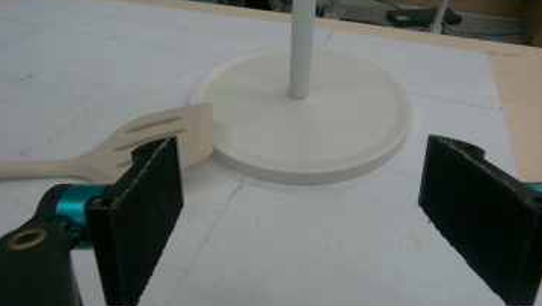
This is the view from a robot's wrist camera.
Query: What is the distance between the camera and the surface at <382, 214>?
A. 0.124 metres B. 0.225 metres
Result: B
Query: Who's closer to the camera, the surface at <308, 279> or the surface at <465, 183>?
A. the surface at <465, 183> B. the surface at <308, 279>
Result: A
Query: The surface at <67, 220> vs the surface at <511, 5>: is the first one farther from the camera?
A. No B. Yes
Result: A
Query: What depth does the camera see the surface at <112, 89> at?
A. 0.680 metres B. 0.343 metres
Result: B
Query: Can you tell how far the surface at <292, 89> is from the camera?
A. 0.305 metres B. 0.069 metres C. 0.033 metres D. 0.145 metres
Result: A
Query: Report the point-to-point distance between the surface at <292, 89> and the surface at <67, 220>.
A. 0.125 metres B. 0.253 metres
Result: B
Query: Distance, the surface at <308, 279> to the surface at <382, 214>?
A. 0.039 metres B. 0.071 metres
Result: B
